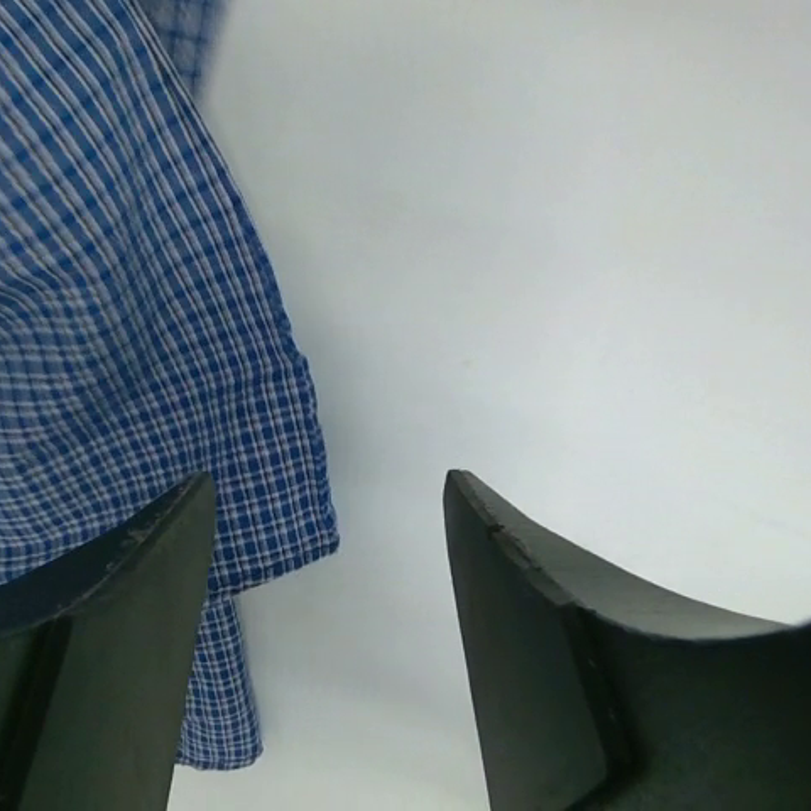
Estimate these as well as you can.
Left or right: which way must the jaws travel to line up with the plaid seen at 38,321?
left
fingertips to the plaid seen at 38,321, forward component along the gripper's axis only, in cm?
6.3
